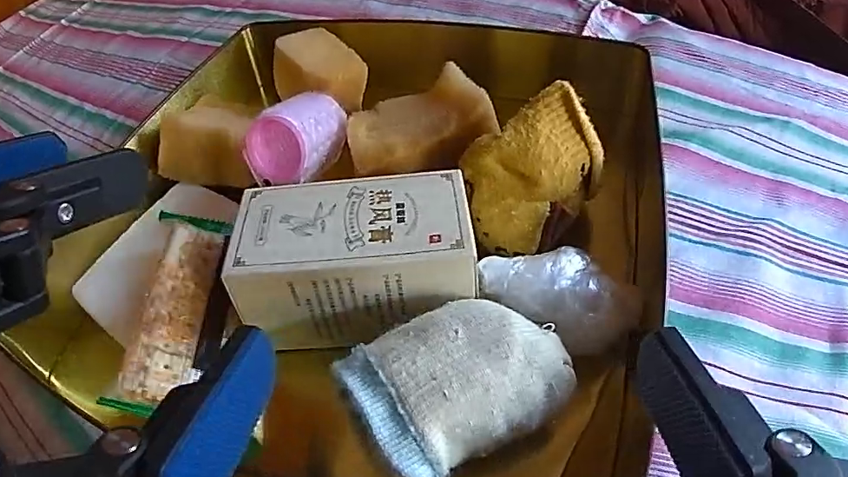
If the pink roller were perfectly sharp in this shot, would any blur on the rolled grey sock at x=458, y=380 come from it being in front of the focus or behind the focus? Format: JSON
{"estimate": "in front of the focus"}
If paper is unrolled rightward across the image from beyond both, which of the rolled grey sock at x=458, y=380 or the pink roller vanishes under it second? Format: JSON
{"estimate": "the rolled grey sock"}
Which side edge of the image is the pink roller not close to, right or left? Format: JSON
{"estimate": "right"}
